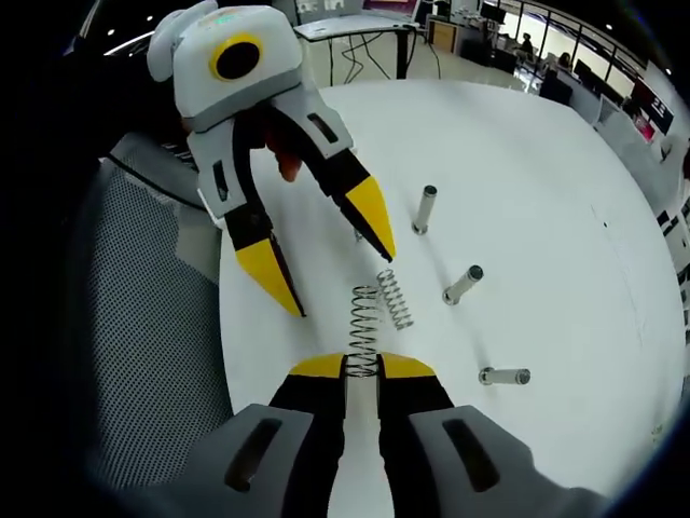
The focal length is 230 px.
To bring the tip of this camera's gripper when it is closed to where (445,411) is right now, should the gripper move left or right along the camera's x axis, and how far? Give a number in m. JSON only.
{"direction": "right", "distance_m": 0.024}

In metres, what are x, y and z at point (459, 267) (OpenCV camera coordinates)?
(0.102, 0.010, 0.202)

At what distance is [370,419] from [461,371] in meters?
0.084

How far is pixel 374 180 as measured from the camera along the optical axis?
126 mm

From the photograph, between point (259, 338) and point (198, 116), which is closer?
point (198, 116)

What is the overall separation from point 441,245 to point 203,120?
220 mm

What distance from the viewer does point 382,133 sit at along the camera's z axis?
308mm

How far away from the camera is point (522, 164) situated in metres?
0.271

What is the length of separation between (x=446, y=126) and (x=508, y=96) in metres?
0.370

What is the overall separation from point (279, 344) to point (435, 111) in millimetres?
434

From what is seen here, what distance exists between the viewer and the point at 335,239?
0.226 metres

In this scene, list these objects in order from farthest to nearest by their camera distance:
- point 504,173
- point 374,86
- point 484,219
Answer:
1. point 374,86
2. point 504,173
3. point 484,219

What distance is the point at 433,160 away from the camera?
0.273 metres

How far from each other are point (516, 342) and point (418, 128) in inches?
12.67

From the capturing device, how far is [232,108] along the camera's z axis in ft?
0.316

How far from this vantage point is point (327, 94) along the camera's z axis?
39.3 centimetres

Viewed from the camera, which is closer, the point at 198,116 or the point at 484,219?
the point at 198,116

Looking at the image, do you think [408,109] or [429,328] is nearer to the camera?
[429,328]

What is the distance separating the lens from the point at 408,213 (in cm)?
23.5

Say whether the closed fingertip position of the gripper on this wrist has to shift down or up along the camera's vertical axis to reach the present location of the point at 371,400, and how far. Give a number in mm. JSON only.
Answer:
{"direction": "down", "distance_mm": 52}

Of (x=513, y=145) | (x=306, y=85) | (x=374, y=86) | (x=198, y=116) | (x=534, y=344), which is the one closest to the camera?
(x=198, y=116)

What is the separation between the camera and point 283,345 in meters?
0.181

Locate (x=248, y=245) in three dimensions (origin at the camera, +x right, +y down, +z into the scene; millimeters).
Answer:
(-56, -6, 113)

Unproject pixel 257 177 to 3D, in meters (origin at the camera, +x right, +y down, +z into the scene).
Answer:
(-0.132, -0.109, 0.282)

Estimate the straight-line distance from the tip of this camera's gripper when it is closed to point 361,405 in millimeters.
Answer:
63

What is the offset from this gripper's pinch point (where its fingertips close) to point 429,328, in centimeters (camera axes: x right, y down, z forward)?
(6.0, -0.1, 5.3)

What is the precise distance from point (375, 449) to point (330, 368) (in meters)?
0.117
